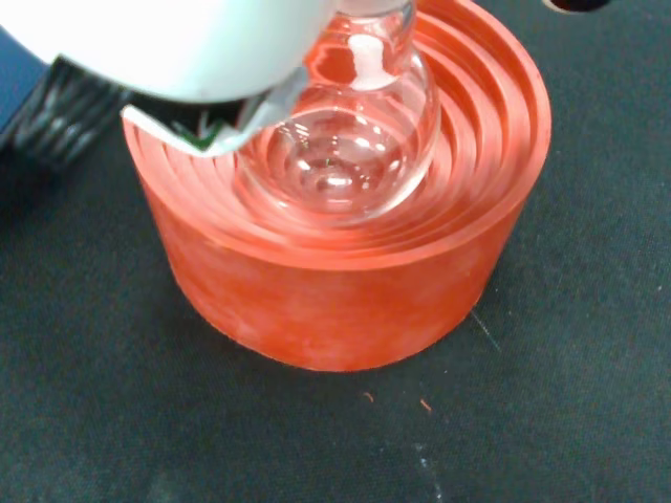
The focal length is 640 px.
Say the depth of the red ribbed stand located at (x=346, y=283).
about 12.4 centimeters
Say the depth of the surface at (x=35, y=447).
about 14.6 centimeters
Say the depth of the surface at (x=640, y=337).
about 16.7 centimeters
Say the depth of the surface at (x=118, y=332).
about 16.2 centimeters
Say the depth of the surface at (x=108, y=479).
about 14.3 centimeters
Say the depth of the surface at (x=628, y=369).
about 16.2 centimeters
